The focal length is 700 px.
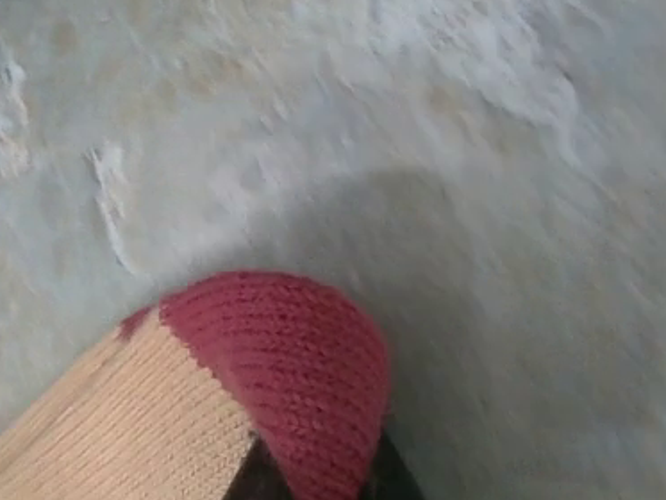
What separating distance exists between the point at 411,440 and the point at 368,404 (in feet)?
0.05

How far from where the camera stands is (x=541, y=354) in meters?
0.09

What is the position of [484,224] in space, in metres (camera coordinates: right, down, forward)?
(0.020, -0.004, 0.094)

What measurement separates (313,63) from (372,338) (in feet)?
0.15

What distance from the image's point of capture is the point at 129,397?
11.2cm

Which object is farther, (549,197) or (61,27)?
(61,27)

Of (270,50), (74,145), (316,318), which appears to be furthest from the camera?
(74,145)

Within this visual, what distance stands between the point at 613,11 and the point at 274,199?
0.06 metres

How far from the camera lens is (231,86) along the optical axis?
117 millimetres

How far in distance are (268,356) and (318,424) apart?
11 millimetres

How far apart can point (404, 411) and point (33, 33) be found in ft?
0.36

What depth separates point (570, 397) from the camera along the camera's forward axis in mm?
88

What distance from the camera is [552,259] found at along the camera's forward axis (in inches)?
3.52

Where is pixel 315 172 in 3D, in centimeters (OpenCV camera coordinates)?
(-0.3, -1.2, 10.8)

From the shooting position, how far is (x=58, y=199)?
137 mm

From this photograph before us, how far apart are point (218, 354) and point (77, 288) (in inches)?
1.99

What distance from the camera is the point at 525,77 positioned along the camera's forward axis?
0.302 feet

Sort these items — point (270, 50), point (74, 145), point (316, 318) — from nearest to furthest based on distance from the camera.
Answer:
point (316, 318), point (270, 50), point (74, 145)

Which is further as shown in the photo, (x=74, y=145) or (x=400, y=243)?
(x=74, y=145)

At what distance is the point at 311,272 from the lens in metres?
0.11

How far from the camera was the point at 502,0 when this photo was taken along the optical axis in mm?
94

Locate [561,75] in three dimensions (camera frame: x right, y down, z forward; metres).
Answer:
(0.030, -0.023, 0.090)

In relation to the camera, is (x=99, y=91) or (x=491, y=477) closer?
(x=491, y=477)
